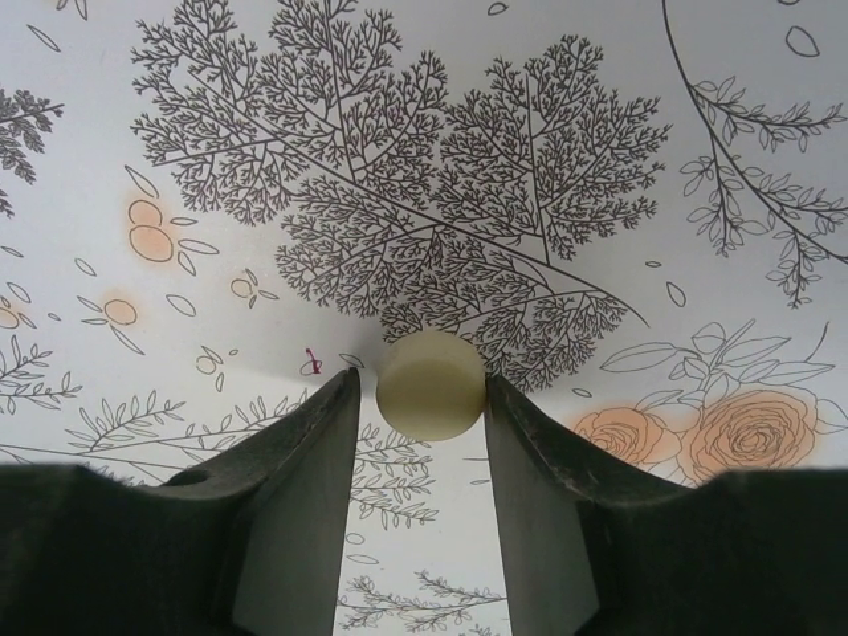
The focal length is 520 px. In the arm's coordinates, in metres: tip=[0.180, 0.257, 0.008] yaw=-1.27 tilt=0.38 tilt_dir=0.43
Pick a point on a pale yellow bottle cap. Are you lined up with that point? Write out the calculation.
Pale yellow bottle cap: pixel (431, 383)
Where the gripper would land: (420, 382)
Gap right in the picture ≈ 0.003 m
Gap up in the picture ≈ 0.007 m
Picture right, in the arm's axes = (cos(yaw), sin(yaw)) = (cos(-1.27), sin(-1.27)) = (0.296, -0.955)
Picture up, in the arm's axes = (-sin(yaw), cos(yaw)) = (0.955, 0.296)
Move = gap right × picture right + gap up × picture up = 0.003 × (0.296, -0.955) + 0.007 × (0.955, 0.296) = (0.008, -0.001) m
New position = tip + move = (0.180, 0.257) + (0.008, -0.001) = (0.188, 0.256) m
Distance to move = √(0.008² + (-0.001)²) = 0.008 m
Lined up (within 0.02 m)? 0.008 < 0.02, so yes
